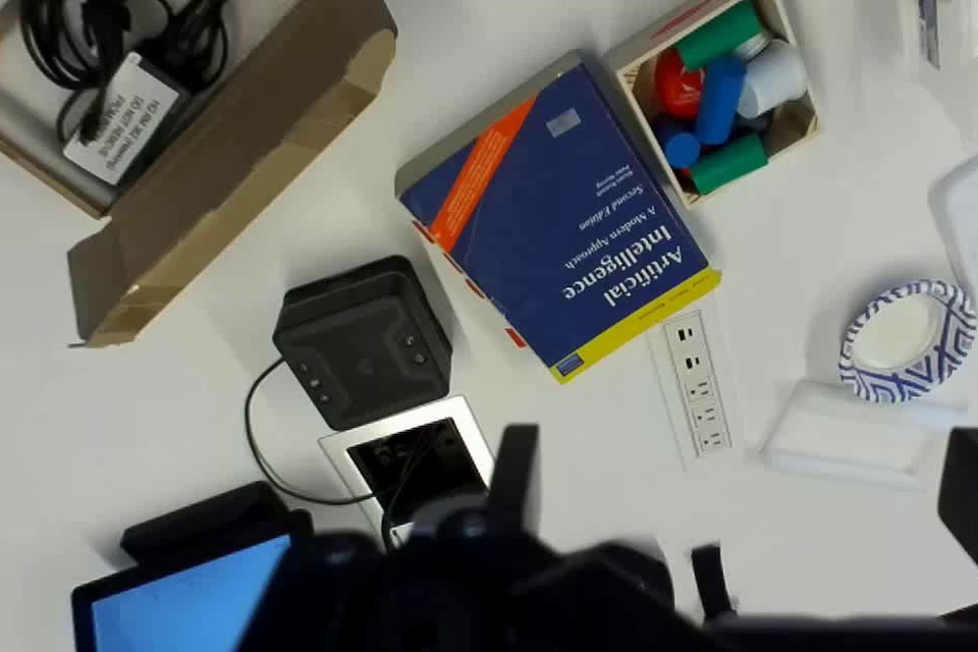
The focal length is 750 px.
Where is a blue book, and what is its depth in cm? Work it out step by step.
Position in the image: (573, 224)
Edges: (487, 108), (639, 333)
Span in pixels = √((639 − 487)² + (333 − 108)²) = 272 px
Real span ≈ 24.5 cm
Distance = focal length × real span / span in pixels = 750 × 24.5 / 272 = 67.6 cm
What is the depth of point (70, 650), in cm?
88.0
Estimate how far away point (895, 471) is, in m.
0.94
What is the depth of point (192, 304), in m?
0.67
